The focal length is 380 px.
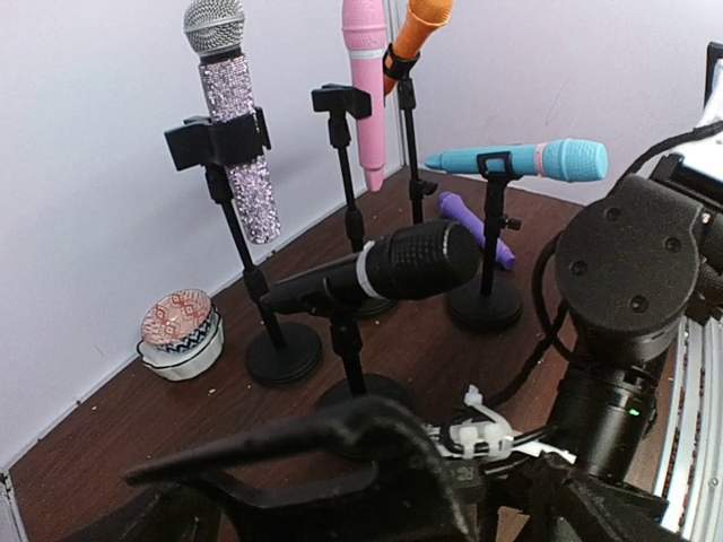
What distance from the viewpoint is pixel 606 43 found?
0.557m

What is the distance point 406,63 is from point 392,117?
0.525 meters

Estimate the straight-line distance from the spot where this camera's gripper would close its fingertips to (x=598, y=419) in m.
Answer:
0.127

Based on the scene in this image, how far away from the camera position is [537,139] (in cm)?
78.7

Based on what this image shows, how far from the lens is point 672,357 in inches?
15.97

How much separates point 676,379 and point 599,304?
1.396ft

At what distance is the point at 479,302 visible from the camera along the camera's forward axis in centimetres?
52.5

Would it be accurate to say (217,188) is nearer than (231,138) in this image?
No

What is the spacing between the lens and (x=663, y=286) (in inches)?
4.20

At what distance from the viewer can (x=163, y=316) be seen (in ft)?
1.750

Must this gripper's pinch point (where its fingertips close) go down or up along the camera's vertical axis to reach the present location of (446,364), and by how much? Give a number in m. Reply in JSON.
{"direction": "down", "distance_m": 0.050}

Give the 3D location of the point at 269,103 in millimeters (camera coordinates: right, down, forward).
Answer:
(-191, -335, 641)

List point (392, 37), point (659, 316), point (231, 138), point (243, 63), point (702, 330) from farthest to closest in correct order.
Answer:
point (392, 37), point (702, 330), point (231, 138), point (243, 63), point (659, 316)

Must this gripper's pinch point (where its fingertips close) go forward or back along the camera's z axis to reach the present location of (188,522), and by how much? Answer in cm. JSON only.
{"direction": "back", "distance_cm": 1.8}

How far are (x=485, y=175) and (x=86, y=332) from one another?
62.2cm

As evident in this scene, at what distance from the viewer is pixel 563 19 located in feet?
1.909

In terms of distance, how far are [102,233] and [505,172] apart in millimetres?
561

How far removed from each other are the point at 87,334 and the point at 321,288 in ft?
1.568

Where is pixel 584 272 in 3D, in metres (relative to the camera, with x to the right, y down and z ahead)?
(0.080, -0.004, 0.127)

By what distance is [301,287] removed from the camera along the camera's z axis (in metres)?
0.290

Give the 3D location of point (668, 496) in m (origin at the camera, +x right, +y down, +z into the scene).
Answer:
(0.311, 0.224, 0.272)

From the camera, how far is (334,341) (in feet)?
1.074

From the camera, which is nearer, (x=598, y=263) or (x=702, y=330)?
(x=598, y=263)

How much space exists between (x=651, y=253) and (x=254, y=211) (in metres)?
0.320

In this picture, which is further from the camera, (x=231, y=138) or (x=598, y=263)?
(x=231, y=138)

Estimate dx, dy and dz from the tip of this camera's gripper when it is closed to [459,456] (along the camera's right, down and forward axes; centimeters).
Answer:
(3.9, 2.7, 6.7)

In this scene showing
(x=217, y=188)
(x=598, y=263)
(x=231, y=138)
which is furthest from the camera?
(x=217, y=188)
